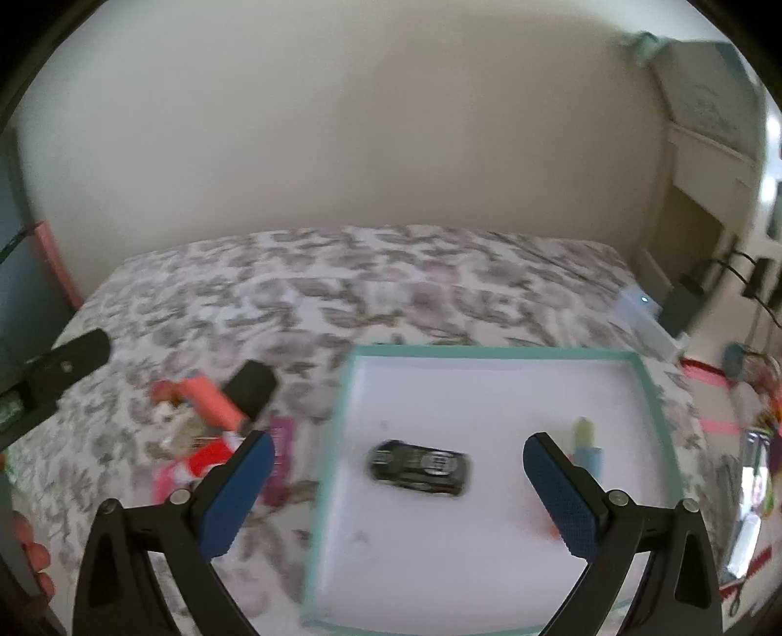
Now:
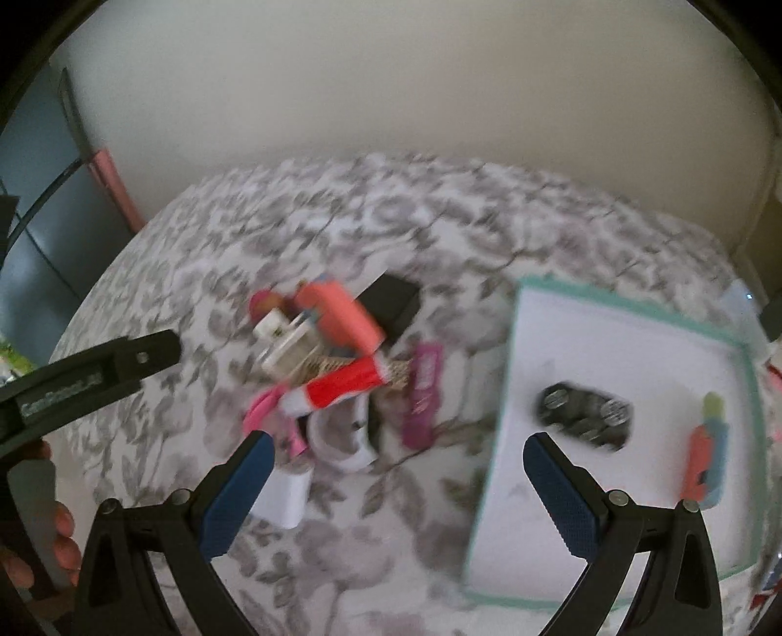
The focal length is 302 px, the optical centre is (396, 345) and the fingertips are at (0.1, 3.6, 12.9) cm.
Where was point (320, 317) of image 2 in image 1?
[196, 404]
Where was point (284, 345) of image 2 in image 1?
[176, 427]
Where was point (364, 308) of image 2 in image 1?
[226, 395]
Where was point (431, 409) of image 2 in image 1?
[281, 473]
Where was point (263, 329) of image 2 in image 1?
[158, 416]
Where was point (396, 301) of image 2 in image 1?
[251, 385]
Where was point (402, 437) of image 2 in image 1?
[264, 496]
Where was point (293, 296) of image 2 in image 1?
[180, 387]
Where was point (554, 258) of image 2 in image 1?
[404, 317]
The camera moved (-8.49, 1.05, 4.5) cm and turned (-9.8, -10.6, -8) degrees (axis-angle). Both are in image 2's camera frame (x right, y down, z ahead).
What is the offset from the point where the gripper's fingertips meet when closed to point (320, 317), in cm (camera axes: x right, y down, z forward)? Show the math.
In image 1: (196, 404)
Lens distortion: too large to triangulate
Depth: about 21.7 cm
Right of the camera = (x - centre x) * depth / focal length = (320 - 396) * 21.7 / 302 = -5.5 cm
Down from the camera = (y - centre y) * depth / focal length = (317 - 345) * 21.7 / 302 = -2.0 cm
From the fingertips = (right, down, depth) - fingertips = (-5.5, -2.0, 21.7) - (0.1, 3.6, 12.9) = (-5.6, -5.6, 8.8) cm
Between the fingers? no
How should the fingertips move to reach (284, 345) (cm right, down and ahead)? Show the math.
In image 1: (176, 427)
Lens distortion: too large to triangulate
Depth: about 21.0 cm
Right of the camera: about -8.2 cm
Down from the camera: about 0.0 cm
From the fingertips = (right, down, depth) - fingertips = (-8.2, 0.0, 21.0) - (0.1, 3.6, 12.9) = (-8.3, -3.6, 8.1) cm
Between the fingers? no
